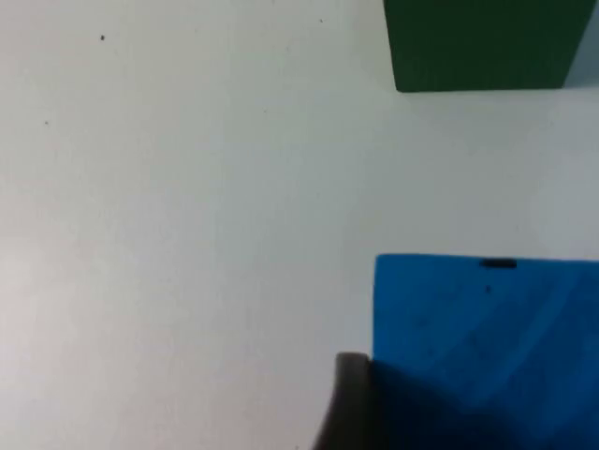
- Estimate the true distance between the spot at x=584, y=197 and the spot at x=306, y=319. [centimetres]
- A straight line from the spot at x=584, y=197 to the spot at x=306, y=319 would be 9.1 cm long.
- Are the camera and the spot at x=584, y=197 separated by more than 7.9 cm? Reply YES or NO.
- YES
- Say the depth of the spot at x=482, y=364. [centimetres]
- The camera is separated from the spot at x=482, y=364 by 11.4 cm.
- So is the spot at x=299, y=265 further from the camera than 40 cm, would you say? Reply YES or NO.
- NO
- Tell me how much more distant the spot at x=84, y=213 is than the spot at x=306, y=319. [centimetres]
- Depth-wise, the spot at x=84, y=213 exceeds the spot at x=306, y=319 by 3.1 cm.
- How far does the spot at x=482, y=364 sit from the spot at x=440, y=187? [centimetres]
- Between the spot at x=440, y=187 and the spot at x=482, y=364, the distance is 8.0 cm.
- quick q: the spot at x=440, y=187 farther from cam than the spot at x=287, y=27? Reply YES or NO.
- NO
- Estimate the true distance between the spot at x=287, y=27 and the spot at x=299, y=265. [centimetres]
- The Euclidean distance from the spot at x=287, y=27 to the spot at x=299, y=265 measures 9.1 cm.
